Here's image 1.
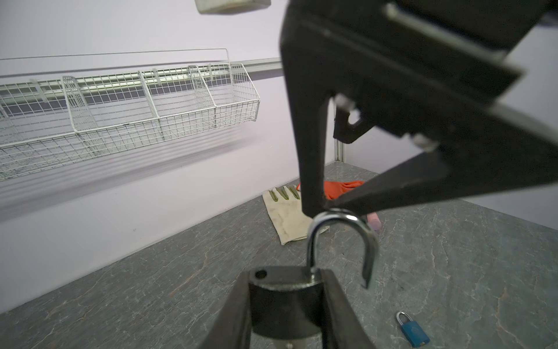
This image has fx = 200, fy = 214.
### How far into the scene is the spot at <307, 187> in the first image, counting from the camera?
around 7.9 cm

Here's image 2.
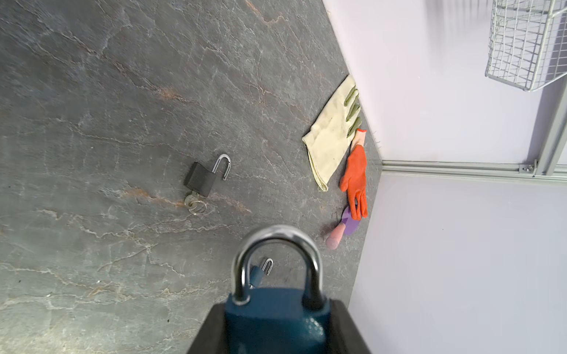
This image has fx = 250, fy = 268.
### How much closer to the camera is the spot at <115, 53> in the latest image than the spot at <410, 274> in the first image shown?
14.6 cm

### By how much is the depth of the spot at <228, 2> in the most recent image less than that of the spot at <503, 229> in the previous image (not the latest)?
11.4 cm

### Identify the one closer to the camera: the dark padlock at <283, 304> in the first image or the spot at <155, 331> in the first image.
the dark padlock at <283, 304> in the first image

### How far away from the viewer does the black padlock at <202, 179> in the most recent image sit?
around 28.3 cm

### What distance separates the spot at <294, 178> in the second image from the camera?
around 45.0 cm

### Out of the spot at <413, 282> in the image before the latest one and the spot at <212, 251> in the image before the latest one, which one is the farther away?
the spot at <212, 251> in the image before the latest one

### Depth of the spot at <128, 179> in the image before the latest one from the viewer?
around 50.3 cm

